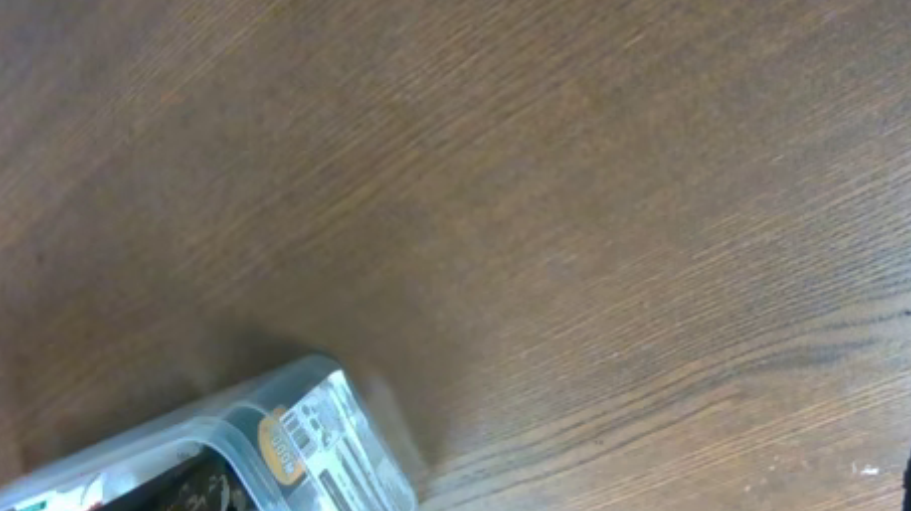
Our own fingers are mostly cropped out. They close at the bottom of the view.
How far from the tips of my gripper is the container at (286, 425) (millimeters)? 231 mm
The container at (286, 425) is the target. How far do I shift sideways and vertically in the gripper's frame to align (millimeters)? left by 115 mm, down by 120 mm
